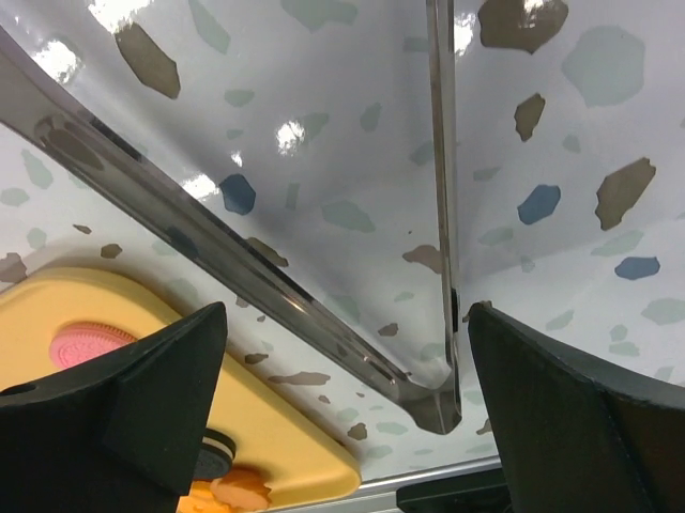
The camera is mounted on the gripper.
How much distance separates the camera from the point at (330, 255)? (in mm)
Somewhere near 158 millimetres.
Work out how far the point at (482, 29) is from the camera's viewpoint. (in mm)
It's about 106 millimetres away.
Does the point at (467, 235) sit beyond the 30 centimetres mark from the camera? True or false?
false
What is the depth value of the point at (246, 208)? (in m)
Close to 0.145 metres.
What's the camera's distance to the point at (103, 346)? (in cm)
I'd estimate 18.6 centimetres.
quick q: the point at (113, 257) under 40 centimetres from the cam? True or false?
true
